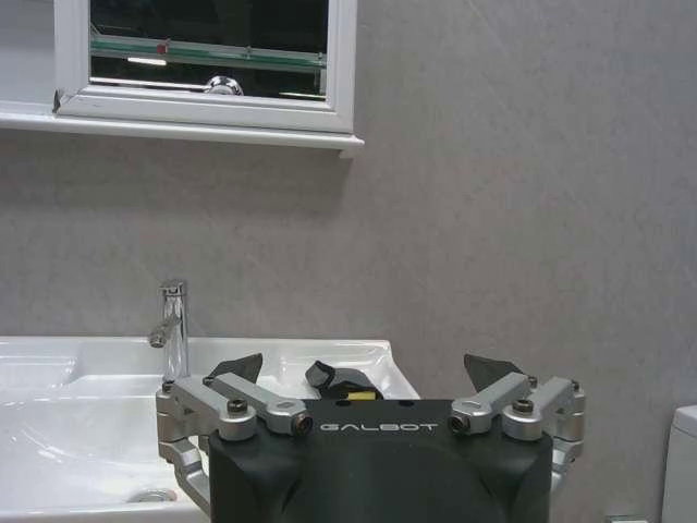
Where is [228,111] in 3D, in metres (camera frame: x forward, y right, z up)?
(0.701, -0.189, 0.254)

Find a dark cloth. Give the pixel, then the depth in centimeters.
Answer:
(337, 379), 67.2 centimeters

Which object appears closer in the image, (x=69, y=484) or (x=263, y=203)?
(x=69, y=484)

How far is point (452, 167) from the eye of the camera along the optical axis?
2.858 feet

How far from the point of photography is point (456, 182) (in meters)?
0.88

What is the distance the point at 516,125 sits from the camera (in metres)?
0.88

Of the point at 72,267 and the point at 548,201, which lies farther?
the point at 548,201

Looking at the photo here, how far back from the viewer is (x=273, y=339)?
0.85 metres

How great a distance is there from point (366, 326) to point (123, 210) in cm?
52.0

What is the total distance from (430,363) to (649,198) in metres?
0.61

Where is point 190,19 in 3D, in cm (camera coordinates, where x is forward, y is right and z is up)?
(71.4, -25.9, 41.7)

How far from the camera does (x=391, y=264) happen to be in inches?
34.32

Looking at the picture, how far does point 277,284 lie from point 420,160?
1.255 ft

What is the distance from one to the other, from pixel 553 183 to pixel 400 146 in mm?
343

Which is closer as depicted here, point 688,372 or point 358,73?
point 358,73

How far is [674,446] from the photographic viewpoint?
3.135ft

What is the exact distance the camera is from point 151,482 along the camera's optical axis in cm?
66.6

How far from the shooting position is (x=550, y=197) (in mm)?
902
